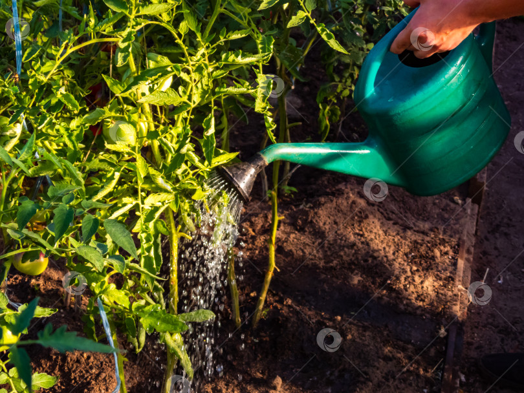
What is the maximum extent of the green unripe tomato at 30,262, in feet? 0.2 feet
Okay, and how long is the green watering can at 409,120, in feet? 1.7 feet
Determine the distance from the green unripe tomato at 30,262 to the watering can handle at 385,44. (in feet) 2.6 feet
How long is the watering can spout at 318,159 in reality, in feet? 1.0 feet
